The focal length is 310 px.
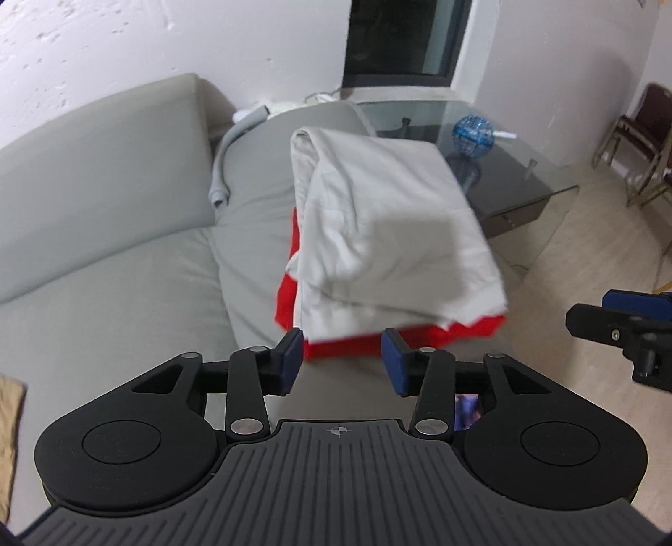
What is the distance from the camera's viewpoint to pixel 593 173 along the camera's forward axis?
1.786 m

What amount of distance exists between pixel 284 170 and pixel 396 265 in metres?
0.278

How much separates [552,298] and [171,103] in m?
1.270

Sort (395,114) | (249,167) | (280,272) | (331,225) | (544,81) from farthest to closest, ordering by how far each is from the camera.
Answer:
(544,81) → (395,114) → (249,167) → (280,272) → (331,225)

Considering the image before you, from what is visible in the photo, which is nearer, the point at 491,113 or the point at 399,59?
the point at 399,59

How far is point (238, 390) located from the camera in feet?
0.245

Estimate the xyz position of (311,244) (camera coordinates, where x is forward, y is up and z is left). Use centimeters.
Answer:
(31.5, 2.0, 3.3)

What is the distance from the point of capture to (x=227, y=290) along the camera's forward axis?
0.448 m

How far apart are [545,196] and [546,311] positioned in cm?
50.1

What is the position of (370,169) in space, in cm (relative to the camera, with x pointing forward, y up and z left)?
(36.4, 11.3, -3.2)

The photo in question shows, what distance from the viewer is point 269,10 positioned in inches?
18.76

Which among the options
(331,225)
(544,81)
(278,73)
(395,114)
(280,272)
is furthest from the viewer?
(544,81)

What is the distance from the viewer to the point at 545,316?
923mm

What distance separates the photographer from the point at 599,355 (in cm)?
84.4

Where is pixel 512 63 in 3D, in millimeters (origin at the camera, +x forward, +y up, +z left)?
(888, 764, -640)

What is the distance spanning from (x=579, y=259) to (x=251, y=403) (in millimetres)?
1534

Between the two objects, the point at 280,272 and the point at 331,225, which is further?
the point at 280,272

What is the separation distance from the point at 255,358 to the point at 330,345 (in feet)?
0.821

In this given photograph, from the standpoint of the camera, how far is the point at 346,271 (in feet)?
1.011

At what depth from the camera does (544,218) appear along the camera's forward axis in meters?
0.751

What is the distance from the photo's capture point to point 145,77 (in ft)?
1.508

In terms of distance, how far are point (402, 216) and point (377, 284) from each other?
0.086m

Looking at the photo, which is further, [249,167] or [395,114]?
[395,114]
